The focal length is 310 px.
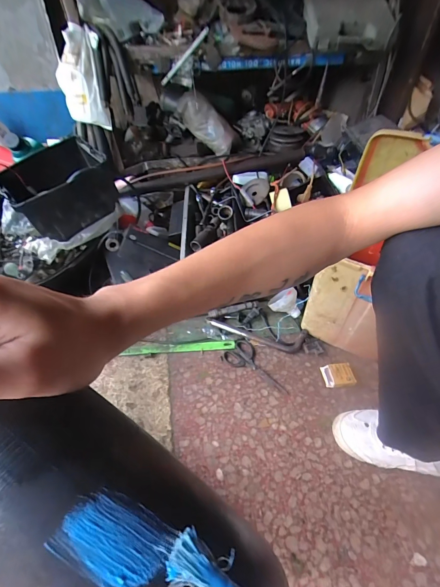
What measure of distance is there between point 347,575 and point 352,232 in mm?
476

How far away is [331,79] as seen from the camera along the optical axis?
111.9 centimetres

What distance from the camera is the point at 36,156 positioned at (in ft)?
2.817

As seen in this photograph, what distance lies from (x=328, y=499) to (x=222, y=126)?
1.082 m

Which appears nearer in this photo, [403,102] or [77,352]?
[77,352]

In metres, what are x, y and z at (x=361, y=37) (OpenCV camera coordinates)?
(0.380, -0.687, 0.837)

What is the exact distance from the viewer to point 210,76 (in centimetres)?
100.3

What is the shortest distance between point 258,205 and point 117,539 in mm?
881

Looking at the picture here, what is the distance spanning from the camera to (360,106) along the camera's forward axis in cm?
111.7

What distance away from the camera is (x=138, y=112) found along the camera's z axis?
1142mm

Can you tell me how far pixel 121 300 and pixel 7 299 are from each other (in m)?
0.066

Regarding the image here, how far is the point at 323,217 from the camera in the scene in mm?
278

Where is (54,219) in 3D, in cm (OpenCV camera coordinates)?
(-37.8, -17.0, 71.1)

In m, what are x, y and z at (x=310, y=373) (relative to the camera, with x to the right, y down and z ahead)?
(0.191, 0.168, 0.659)

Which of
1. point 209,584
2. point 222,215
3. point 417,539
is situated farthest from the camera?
point 222,215

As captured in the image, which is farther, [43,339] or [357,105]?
[357,105]

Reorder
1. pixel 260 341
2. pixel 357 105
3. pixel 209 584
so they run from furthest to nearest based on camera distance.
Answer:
1. pixel 357 105
2. pixel 260 341
3. pixel 209 584

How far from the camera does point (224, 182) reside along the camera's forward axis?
3.559ft

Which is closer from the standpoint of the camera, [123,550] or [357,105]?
[123,550]

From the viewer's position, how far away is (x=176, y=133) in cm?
113.2

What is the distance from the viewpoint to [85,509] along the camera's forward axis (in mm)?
130

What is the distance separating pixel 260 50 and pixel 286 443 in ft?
3.436

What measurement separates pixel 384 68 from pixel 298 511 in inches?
45.91
